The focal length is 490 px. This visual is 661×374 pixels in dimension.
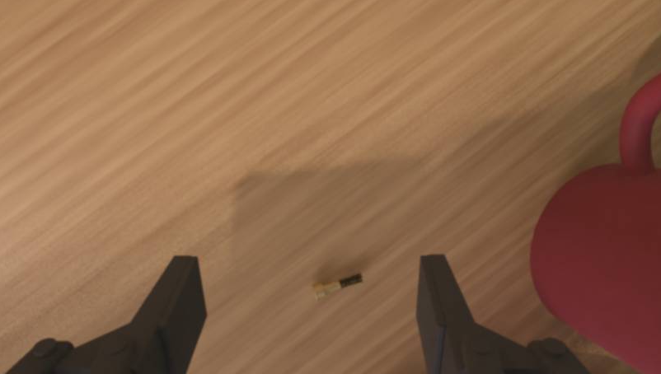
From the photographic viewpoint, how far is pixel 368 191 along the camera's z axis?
0.598 feet

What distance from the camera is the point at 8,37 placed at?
0.155m

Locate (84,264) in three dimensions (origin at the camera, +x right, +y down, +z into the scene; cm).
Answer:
(-8.4, 2.6, 16.8)

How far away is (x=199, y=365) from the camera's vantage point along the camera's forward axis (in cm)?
18.0

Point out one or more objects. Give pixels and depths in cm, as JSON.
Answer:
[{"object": "bolt", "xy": [335, 286], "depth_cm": 18.0}]

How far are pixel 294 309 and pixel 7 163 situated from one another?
108 millimetres

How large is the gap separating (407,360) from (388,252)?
0.045 meters

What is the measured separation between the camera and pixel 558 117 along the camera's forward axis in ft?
0.628

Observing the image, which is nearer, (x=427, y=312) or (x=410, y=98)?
(x=427, y=312)

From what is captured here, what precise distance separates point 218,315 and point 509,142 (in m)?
0.127

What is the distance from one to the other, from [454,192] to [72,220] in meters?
0.136

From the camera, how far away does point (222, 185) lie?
172 mm

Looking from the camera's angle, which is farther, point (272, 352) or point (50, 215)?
point (272, 352)

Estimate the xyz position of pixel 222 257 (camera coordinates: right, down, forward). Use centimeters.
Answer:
(-3.8, 2.5, 17.6)

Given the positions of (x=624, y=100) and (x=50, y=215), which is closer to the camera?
(x=50, y=215)

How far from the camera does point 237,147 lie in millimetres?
172

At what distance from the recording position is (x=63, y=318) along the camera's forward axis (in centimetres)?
16.9

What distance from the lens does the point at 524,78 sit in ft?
0.613
